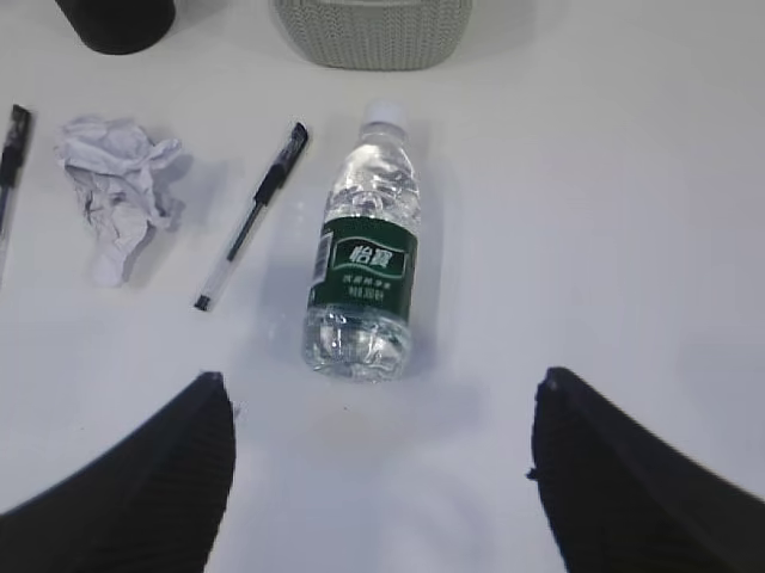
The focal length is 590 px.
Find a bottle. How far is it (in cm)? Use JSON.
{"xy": [365, 267], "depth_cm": 32.4}
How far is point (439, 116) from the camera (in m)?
0.431
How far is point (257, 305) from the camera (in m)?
0.380
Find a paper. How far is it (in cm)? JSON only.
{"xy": [117, 191], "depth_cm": 36.5}
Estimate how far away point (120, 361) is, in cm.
36.9
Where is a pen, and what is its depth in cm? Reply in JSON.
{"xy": [251, 216], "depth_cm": 39.9}
